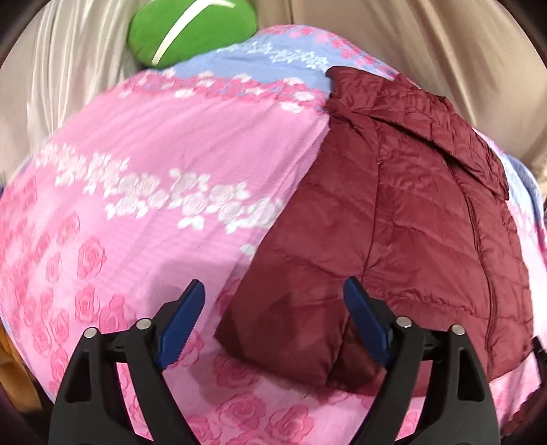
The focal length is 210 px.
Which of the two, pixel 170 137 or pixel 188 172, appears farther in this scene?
pixel 170 137

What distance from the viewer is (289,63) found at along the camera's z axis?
39.1cm

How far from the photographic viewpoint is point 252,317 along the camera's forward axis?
0.120 metres

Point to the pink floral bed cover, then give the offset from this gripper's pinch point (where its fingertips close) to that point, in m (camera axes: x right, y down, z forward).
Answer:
[170, 164], offset (-0.107, -0.097, 0.069)

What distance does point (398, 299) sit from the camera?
5.06 inches

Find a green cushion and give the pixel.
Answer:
[191, 30]

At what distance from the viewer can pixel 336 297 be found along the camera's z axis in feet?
0.425

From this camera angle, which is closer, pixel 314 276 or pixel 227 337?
pixel 227 337

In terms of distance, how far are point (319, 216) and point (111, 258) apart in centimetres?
17.6

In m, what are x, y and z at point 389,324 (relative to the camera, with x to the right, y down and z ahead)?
(0.047, 0.040, 0.068)

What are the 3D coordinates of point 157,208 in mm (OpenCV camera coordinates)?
(-101, -13, 168)

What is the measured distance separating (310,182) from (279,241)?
0.224 ft

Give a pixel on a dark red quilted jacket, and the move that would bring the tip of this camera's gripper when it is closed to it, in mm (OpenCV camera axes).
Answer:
(410,219), offset (135, -39, 45)

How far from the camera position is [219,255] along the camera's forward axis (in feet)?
0.496

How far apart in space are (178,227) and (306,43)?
1.803 feet

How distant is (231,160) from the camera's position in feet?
0.692

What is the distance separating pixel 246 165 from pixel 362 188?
11.7 centimetres

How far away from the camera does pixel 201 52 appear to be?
0.387 metres

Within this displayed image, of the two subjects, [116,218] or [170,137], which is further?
[170,137]

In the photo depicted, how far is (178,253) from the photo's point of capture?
14.7 centimetres
